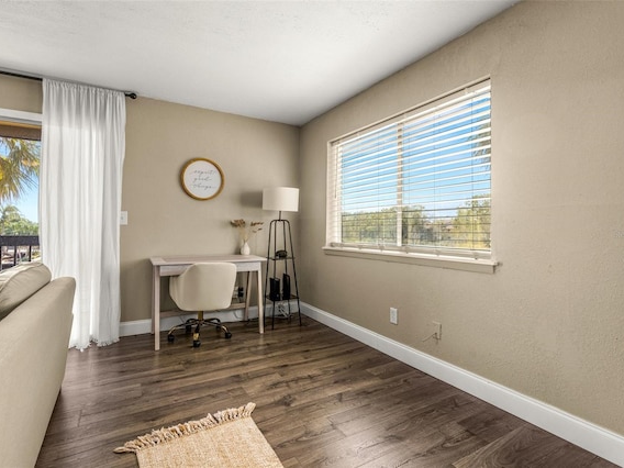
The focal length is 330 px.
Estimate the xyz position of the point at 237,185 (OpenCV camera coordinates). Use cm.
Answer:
(-88, -58, 387)

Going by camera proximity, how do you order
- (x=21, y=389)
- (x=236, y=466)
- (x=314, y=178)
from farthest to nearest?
(x=314, y=178) > (x=236, y=466) > (x=21, y=389)

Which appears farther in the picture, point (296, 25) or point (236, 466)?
point (296, 25)

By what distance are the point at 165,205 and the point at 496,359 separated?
323 centimetres

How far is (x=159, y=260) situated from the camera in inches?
123

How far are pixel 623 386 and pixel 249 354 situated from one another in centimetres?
237

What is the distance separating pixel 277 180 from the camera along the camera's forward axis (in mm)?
4143

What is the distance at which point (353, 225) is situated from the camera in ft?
11.4

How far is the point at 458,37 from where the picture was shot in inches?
91.6

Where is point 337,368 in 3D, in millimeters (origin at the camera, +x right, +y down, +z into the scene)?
(198, 1052, 2586)

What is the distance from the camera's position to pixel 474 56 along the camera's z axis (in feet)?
7.37

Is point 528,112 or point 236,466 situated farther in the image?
point 528,112

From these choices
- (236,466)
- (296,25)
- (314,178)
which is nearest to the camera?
(236,466)

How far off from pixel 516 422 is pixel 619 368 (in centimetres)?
61

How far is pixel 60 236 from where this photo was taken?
2.88 meters

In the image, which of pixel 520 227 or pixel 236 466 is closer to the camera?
pixel 236 466

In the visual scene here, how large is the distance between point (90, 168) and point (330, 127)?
8.04ft

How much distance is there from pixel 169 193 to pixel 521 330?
10.8 feet

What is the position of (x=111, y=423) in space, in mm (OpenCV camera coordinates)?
(-1112, 1049, 1789)

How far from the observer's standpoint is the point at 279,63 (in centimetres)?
266

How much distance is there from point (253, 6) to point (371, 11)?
0.73 meters

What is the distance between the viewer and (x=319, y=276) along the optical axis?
3886 millimetres

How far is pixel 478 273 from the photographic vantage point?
7.28 feet
